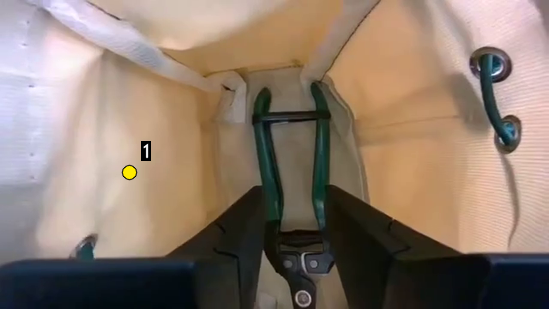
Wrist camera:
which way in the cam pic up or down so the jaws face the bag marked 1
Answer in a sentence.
In this camera frame, the fingers aim at the bag marked 1 once they move up.
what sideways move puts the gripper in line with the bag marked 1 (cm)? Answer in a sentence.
The horizontal offset in the image from the tool tip to the bag marked 1 is 6.4 centimetres left.
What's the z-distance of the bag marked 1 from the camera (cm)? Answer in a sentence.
The range from the camera to the bag marked 1 is 10.4 centimetres.
